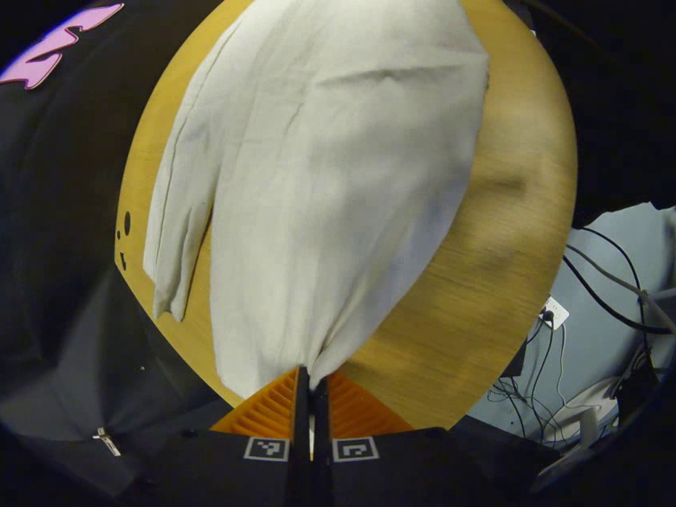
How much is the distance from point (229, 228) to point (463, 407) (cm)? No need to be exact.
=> 22 centimetres
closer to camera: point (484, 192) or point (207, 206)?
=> Point (484, 192)
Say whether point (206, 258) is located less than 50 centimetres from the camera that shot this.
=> Yes
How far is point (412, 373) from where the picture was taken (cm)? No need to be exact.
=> 14 centimetres
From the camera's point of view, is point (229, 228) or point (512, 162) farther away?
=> Point (229, 228)
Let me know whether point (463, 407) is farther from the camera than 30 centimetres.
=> No
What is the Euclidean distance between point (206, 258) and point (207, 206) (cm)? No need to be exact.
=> 6 centimetres
